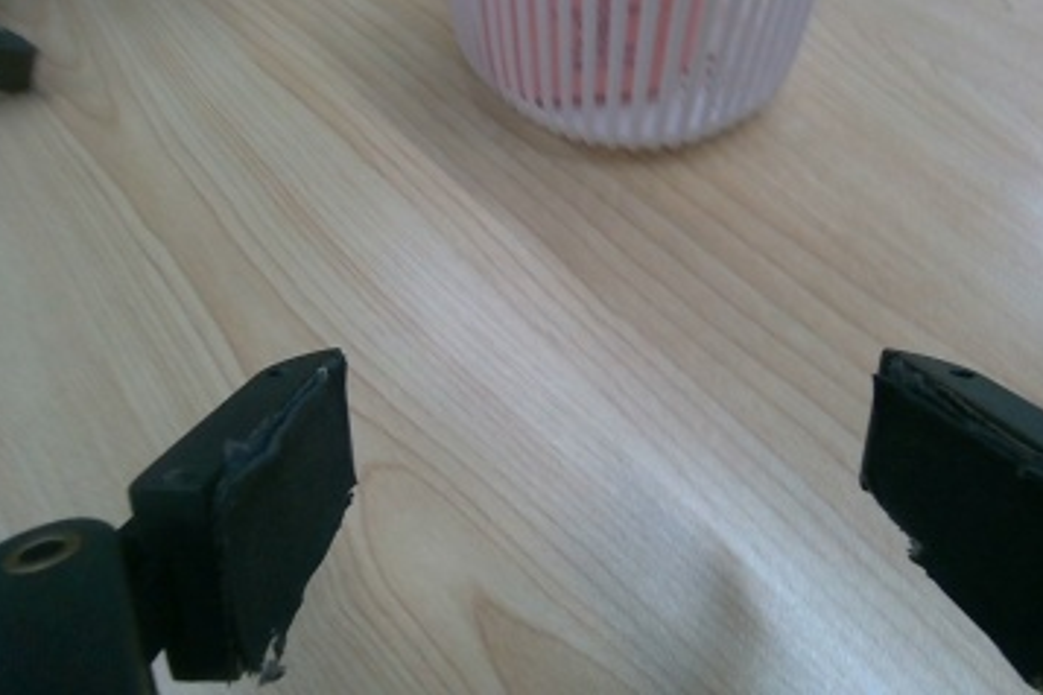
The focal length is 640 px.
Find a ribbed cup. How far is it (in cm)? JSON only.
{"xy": [635, 62], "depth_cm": 17.1}
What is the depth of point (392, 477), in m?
0.154
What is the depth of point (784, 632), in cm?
13.5
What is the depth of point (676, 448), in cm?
15.6
